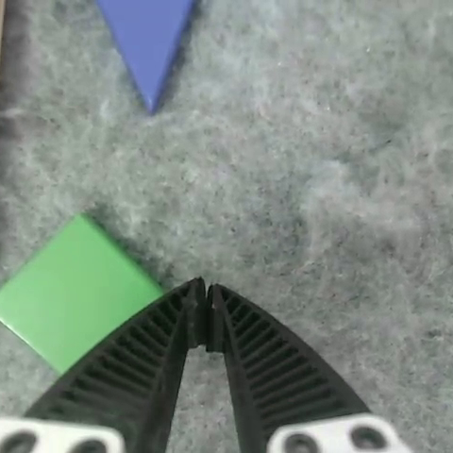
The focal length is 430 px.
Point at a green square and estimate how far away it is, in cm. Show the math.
Position in the image: (71, 293)
Endpoints: (27, 343), (123, 251)
Size in the image = √((123 - 27)² + (343 - 251)²) = 133 px
Real size ≈ 3.4 cm
Distance from the camera = focal length × real size / size in the image = 430 × 3.4 / 133 = 11.0 cm
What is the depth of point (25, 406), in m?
0.127
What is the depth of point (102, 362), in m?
0.091
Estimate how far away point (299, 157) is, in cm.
13.1
